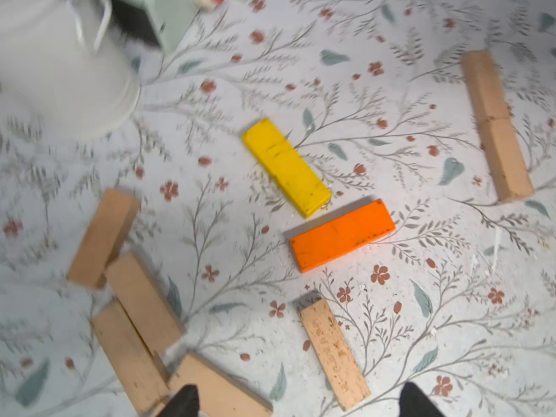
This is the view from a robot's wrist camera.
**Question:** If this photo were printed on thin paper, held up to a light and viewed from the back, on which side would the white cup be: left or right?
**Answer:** Right

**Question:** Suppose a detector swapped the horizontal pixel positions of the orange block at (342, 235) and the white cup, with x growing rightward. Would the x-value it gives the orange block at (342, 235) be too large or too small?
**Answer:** Too small

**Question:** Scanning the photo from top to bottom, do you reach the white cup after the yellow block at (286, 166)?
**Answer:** No

